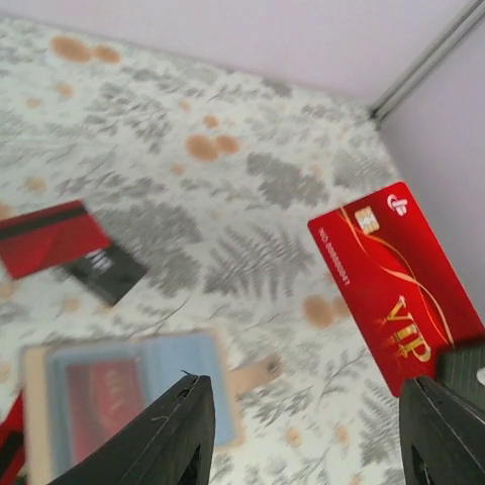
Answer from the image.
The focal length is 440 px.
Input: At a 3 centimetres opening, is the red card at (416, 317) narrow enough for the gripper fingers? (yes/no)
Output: no
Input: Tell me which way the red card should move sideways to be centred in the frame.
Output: left
